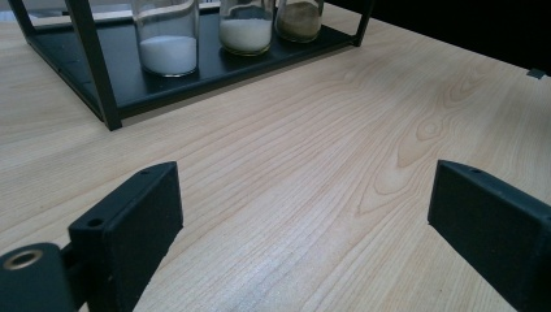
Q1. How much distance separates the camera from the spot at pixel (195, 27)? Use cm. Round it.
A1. Approximately 27 cm.

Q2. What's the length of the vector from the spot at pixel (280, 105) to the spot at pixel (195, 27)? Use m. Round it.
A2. approx 0.11 m

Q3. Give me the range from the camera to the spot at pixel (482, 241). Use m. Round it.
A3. Looks like 0.07 m.

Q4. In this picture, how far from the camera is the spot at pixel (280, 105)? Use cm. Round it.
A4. Maybe 28 cm.

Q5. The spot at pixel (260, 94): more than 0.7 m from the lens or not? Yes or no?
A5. no

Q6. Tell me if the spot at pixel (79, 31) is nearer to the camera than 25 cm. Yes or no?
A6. yes

